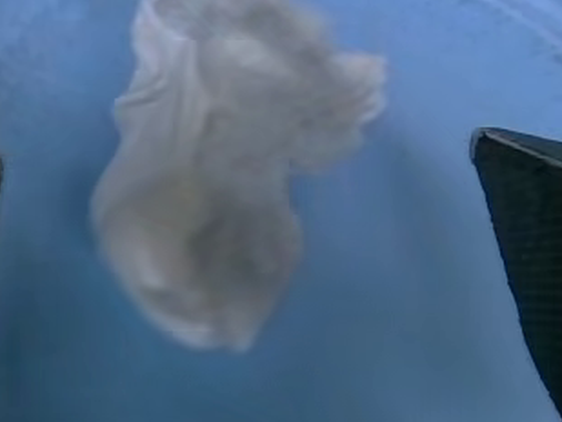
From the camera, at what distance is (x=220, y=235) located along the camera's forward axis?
119 millimetres

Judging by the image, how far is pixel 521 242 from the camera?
0.10 m

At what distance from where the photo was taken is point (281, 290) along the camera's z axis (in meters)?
0.13

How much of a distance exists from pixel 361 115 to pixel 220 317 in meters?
0.04

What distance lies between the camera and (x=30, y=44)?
13.8 cm

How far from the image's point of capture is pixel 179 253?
119 millimetres

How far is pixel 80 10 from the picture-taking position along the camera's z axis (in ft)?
0.48

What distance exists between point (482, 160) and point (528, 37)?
0.10 meters

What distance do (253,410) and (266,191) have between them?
3.5 cm

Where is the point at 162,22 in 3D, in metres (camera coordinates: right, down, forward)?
(-0.020, -0.032, 0.118)

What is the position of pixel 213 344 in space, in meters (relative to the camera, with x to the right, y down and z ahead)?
(-0.011, 0.022, 0.121)

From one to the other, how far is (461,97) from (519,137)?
81 millimetres

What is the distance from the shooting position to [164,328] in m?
0.12

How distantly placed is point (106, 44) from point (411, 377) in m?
0.09

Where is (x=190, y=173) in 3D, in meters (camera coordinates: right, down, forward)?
(-0.015, -0.006, 0.115)

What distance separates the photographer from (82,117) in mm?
139

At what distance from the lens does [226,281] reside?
12.0 centimetres
